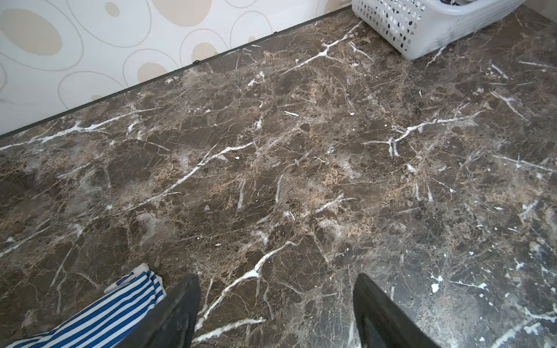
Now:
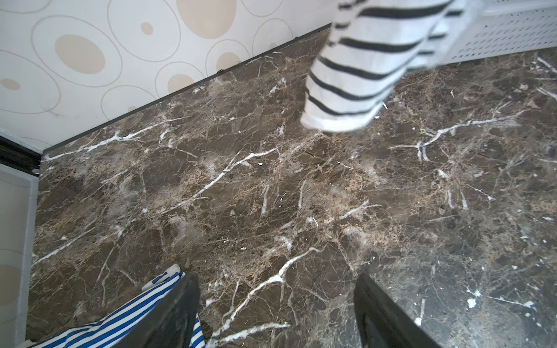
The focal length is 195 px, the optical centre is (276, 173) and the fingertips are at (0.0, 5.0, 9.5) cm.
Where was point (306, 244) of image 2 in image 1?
[283, 238]
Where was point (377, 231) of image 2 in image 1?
[351, 223]
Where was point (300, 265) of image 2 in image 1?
[277, 259]
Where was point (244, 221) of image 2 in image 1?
[219, 217]
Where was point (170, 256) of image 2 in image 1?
[137, 255]
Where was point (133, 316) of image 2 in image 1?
[93, 321]
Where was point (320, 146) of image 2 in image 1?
[297, 141]
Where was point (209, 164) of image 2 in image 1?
[182, 158]
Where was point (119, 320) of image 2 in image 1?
[76, 328]
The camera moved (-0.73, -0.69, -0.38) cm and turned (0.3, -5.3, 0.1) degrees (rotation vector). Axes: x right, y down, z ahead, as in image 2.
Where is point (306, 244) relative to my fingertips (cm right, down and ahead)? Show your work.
Same point in image 1: (283, 238)
Lens distortion: small
Corrected for the turn = (283, 238) rotated by (-0.3, 5.3, -0.1) degrees = (301, 240)
Parallax in x = 301 - 306 = -5 px, too small to triangulate
Depth: about 25.6 cm
Right of the camera: about 4.1 cm
Down from the camera: about 8.7 cm
From the fingertips = (right, down, depth) - fingertips = (4.1, 8.7, 25.6) - (0.0, 5.0, 9.5) = (4.1, 3.7, 16.1) cm
Would the fingertips close on that exact spot? no
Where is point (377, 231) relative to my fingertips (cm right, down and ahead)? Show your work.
Same point in image 1: (351, 223)
Lens distortion: small
Corrected for the turn = (351, 223) rotated by (-0.3, 5.3, -0.1) degrees = (373, 226)
Parallax in y = 226 - 231 = -5 px, too small to triangulate
Depth: about 25.3 cm
Right of the camera: about 13.2 cm
Down from the camera: about 7.0 cm
From the fingertips = (right, down, depth) - fingertips = (13.2, 7.0, 25.3) - (0.0, 5.0, 9.5) = (13.2, 2.0, 15.8) cm
Would the fingertips close on that exact spot? no
